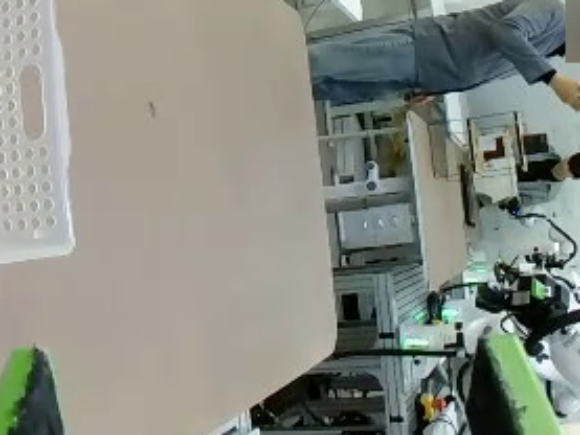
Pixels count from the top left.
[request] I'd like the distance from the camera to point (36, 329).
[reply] approx. 0.552 meters
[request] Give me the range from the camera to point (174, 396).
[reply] approx. 0.737 meters
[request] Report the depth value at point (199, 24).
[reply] approx. 0.873 meters
